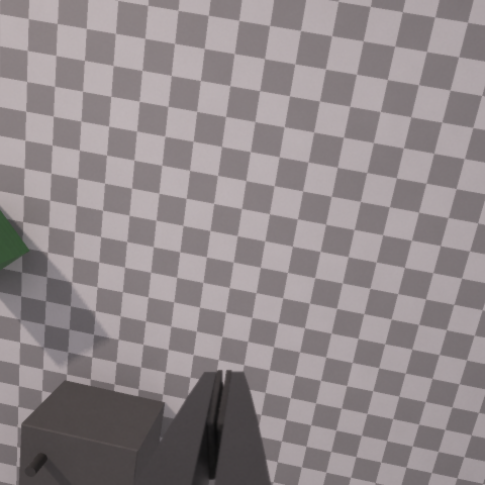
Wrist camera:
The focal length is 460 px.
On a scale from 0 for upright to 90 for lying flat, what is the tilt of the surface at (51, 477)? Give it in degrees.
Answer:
90°
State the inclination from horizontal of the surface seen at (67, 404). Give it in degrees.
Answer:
90°
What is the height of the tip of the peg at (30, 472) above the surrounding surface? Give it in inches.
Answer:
0.3 inches
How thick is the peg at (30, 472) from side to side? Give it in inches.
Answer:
0.2 inches
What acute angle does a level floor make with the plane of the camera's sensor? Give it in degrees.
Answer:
17°
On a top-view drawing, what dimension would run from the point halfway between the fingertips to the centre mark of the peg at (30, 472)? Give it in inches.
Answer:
5.0 inches
